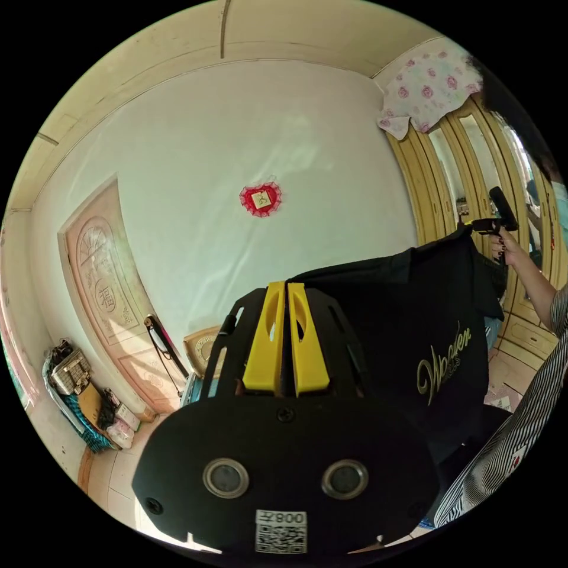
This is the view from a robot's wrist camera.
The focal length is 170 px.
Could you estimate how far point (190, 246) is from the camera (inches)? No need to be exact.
Approximately 42 inches.

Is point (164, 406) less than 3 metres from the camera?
Yep.

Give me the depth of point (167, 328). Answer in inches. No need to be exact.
I'd estimate 47 inches.

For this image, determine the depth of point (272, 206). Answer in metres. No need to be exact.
Estimated at 1.13 metres.

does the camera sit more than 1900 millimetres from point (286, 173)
Nope.

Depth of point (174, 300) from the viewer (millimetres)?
Maybe 1148 millimetres.

